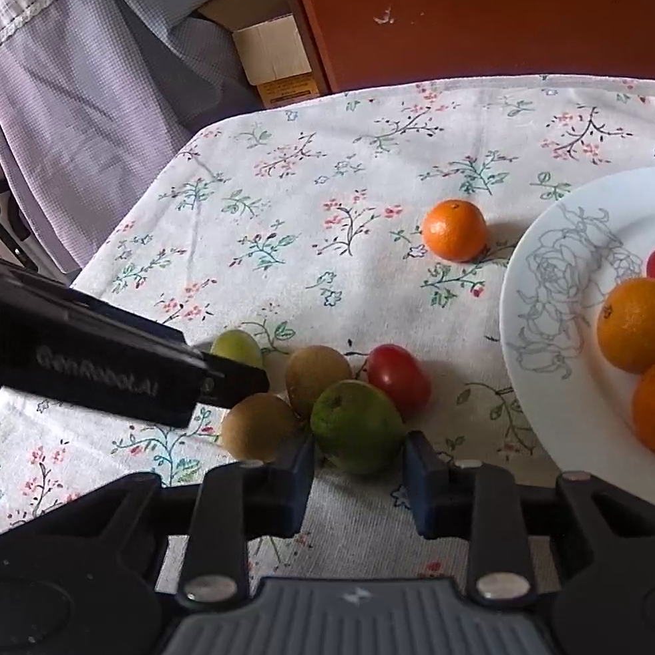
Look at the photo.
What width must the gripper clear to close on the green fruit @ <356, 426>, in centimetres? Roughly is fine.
3 centimetres
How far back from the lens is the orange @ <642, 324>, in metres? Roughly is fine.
0.14 metres
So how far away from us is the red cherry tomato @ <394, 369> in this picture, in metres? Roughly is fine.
0.18 metres
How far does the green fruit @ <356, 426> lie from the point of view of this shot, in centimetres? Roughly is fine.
14 centimetres
